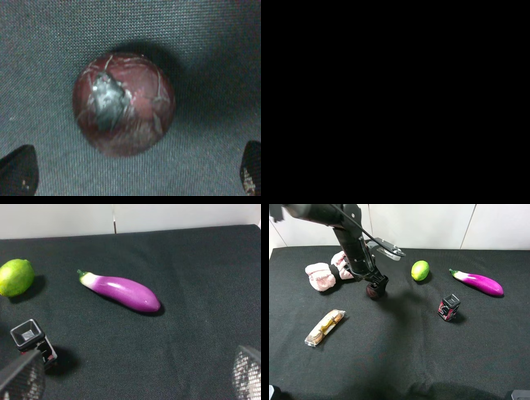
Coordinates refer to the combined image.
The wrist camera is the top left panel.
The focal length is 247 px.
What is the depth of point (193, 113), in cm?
17.8
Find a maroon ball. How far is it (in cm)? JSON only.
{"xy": [122, 104], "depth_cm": 11.9}
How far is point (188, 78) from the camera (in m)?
0.17
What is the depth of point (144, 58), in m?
0.14
